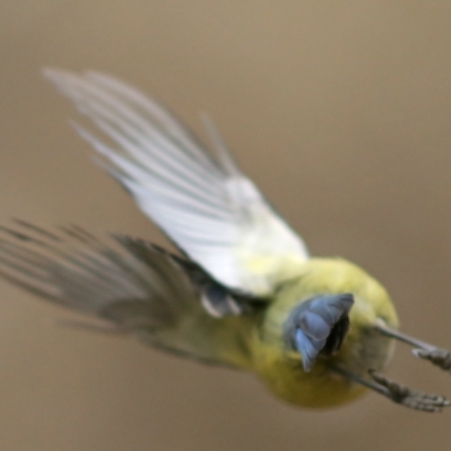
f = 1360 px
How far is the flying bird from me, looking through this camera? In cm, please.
27.7 centimeters.
